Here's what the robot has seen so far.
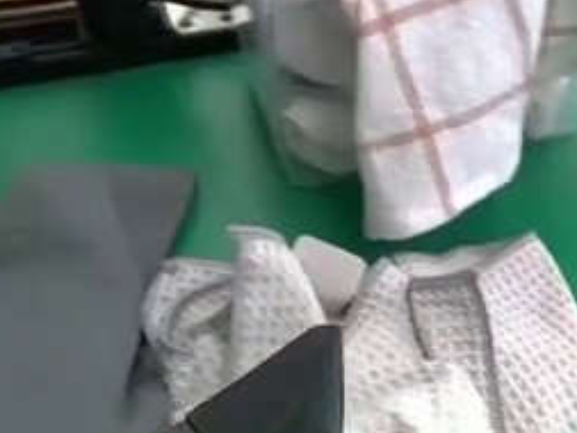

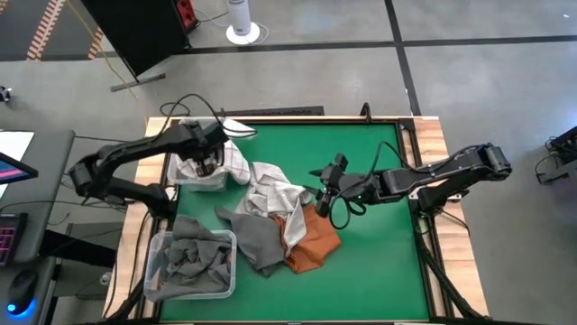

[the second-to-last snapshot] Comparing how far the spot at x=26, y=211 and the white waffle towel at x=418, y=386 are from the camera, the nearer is the white waffle towel at x=418, y=386.
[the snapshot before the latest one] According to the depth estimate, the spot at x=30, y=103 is 557 millimetres from the camera.
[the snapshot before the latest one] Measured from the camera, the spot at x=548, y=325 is 368 millimetres away.
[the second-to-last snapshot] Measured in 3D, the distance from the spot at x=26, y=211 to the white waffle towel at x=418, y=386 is 190 millimetres.
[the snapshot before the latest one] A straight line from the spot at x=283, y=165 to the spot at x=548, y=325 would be 200 millimetres long.
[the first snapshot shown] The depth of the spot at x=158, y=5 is 588 millimetres.
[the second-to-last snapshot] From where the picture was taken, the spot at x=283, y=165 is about 483 millimetres away.
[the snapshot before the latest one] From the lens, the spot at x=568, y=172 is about 473 millimetres away.
